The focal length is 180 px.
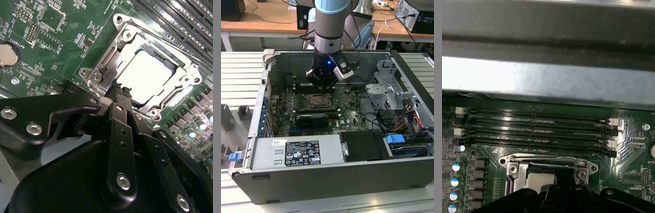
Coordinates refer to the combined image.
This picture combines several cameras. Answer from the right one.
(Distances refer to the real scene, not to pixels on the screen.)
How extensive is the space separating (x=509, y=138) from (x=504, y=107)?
33 mm

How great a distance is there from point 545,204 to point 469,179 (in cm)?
12.8

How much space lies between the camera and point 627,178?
17.7 centimetres

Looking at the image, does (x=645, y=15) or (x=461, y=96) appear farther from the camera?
(x=461, y=96)

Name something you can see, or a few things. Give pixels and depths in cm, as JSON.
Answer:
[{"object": "cover", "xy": [539, 180], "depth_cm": 17.3}, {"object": "case wall", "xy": [545, 76], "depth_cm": 3.5}]

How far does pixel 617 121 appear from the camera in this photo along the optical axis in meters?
0.16

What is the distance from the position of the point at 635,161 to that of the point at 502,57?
18.6 centimetres

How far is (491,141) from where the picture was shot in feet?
0.60

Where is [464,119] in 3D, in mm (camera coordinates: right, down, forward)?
(-81, 13, 172)

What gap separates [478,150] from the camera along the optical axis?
7.22 inches

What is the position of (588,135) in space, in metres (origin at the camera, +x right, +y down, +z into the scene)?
(0.041, 0.030, 0.178)

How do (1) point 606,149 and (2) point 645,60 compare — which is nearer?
(2) point 645,60

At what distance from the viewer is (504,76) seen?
35mm

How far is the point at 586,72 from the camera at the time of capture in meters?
0.04

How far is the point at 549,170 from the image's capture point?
0.572 feet

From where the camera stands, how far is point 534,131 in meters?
0.18

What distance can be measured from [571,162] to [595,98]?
153 mm

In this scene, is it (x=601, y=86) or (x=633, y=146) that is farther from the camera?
(x=633, y=146)
